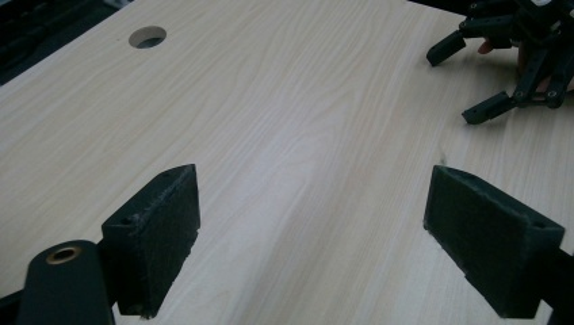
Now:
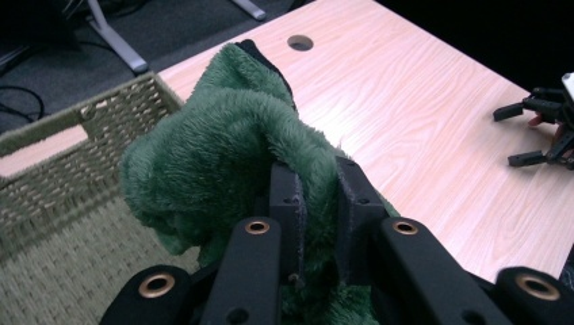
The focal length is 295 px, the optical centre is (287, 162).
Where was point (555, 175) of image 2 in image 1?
[533, 120]
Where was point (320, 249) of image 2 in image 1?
moved
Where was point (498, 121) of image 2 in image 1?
[437, 65]
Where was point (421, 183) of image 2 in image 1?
[345, 194]
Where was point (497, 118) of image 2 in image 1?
[434, 61]
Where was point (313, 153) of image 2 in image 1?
moved
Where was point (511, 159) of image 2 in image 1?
[466, 115]
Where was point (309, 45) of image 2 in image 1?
[163, 37]
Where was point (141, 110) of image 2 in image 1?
out of view
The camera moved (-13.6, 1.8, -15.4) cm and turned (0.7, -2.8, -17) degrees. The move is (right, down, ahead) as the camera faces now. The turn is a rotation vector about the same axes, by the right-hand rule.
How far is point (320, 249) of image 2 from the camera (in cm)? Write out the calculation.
In image 1: it moved, so can't triangulate
Depth ≈ 9.5 cm
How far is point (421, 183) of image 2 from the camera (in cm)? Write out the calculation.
In image 1: (345, 194)
Lens distortion: small
Without the rotation = (345, 194) rotated by (-0.7, 2.8, 17) degrees = (347, 216)
Shift in x = 347 - 421 = -74 px
Pixels from centre = 347 - 287 = 60 px
Depth = (focal length × move right - pixels from centre × move ahead) / shift = (295 × (-13.6) - 60 × (-15.4)) / (-74) = (-4012 - (-924)) / (-74) = -3088 / (-74) = 41.7 cm
